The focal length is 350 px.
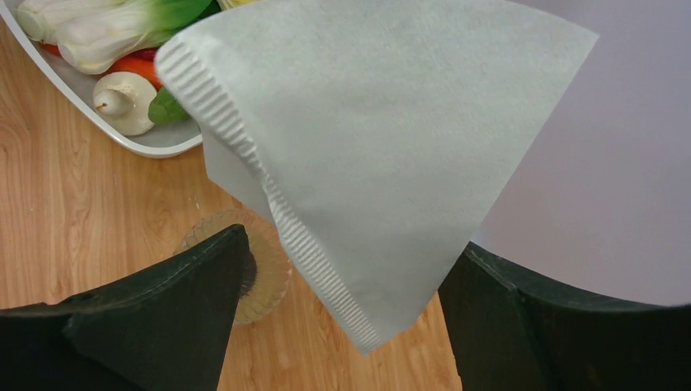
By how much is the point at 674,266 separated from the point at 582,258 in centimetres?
10.9

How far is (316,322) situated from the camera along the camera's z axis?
0.510 metres

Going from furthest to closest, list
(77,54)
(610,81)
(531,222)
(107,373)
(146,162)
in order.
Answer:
(531,222) → (610,81) → (146,162) → (77,54) → (107,373)

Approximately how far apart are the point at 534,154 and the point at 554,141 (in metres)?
0.038

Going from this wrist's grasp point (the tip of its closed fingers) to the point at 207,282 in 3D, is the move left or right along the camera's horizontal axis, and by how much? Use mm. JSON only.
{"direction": "left", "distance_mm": 34}

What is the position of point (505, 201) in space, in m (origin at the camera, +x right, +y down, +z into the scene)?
(0.309, 0.015, 0.659)

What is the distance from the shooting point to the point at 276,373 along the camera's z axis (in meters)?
0.463

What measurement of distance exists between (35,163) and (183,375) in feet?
1.472

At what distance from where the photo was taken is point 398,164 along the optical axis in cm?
8.6

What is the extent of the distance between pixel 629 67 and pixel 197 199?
631 millimetres

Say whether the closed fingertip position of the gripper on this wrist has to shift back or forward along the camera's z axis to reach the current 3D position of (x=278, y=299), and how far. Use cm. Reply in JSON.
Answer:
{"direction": "forward", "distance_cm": 15.2}

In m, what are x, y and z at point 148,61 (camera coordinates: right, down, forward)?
(-0.255, -0.174, 0.458)

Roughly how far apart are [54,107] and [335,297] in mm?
493

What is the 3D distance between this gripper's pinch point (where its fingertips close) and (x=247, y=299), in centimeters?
21.0

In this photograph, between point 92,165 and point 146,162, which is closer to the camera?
point 92,165

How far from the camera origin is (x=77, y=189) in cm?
41.3

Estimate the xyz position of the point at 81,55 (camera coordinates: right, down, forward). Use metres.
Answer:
(-0.291, -0.154, 0.386)

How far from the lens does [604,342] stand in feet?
0.169

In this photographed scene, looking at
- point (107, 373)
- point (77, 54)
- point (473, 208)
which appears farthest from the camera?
point (77, 54)

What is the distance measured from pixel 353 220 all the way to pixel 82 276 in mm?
429

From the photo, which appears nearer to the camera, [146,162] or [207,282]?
[207,282]

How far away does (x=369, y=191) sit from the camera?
8.8cm

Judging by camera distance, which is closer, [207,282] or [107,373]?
[107,373]

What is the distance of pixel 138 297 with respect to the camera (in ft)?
0.248

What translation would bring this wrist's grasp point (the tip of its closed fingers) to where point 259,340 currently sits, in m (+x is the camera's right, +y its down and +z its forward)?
(-0.104, 0.178, 0.316)

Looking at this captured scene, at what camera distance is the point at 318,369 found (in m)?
0.491

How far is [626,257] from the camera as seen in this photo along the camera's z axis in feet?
1.660
